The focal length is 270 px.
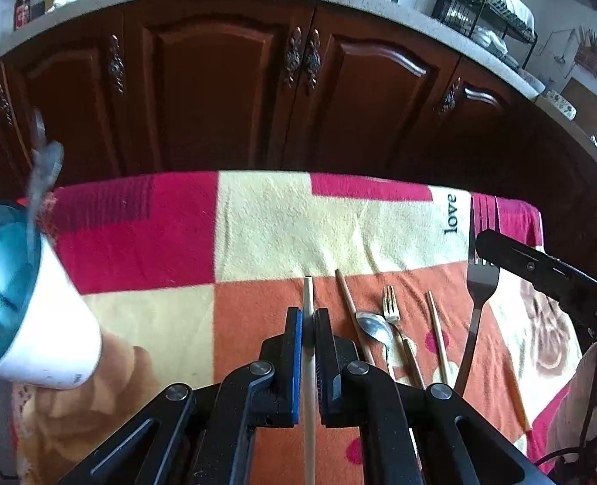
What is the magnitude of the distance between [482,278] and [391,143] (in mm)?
683

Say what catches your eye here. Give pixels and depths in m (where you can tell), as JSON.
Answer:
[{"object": "silver fork", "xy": [481, 273], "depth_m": 0.131}, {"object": "brown chopstick", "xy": [348, 304], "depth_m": 0.252}, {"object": "pale chopstick", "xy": [309, 426]}, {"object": "white cup", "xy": [48, 339]}, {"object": "checked blanket", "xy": [331, 230], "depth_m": 0.277}, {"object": "gold fork", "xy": [391, 310], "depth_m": 0.255}]

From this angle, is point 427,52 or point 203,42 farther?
point 427,52

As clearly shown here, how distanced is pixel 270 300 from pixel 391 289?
12.5 centimetres

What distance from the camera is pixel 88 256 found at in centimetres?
21.7

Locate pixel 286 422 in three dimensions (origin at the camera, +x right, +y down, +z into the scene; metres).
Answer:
(-0.004, 0.052, 0.065)

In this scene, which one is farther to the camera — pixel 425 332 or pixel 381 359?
pixel 425 332

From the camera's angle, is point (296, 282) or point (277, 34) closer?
point (296, 282)

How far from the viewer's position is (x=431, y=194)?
1.022ft

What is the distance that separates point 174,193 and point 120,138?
508 mm

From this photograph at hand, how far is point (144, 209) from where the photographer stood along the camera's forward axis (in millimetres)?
232

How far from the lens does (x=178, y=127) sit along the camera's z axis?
1.875ft

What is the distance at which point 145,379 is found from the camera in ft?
0.576

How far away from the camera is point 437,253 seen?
0.310 meters

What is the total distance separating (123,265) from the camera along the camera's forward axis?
223mm

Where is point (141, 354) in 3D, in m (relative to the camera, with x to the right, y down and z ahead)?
(-0.136, 0.094, 0.188)

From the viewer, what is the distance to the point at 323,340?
9.4cm

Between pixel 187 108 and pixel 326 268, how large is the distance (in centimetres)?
52.3
